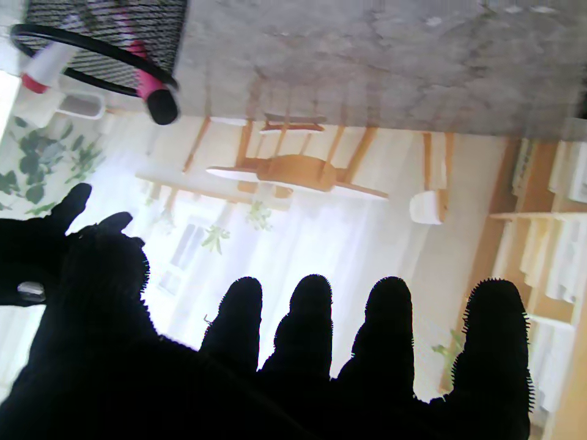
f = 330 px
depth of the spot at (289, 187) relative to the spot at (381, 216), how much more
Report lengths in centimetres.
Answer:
approx. 9.1 cm
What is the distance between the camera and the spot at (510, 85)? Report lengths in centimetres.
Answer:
approx. 30.5 cm
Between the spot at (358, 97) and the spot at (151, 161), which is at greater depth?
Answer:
the spot at (151, 161)
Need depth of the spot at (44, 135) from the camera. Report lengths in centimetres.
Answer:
approx. 101.8 cm
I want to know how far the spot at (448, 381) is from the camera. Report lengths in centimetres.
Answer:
approx. 39.4 cm
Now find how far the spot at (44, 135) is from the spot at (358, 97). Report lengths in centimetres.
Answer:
approx. 103.3 cm
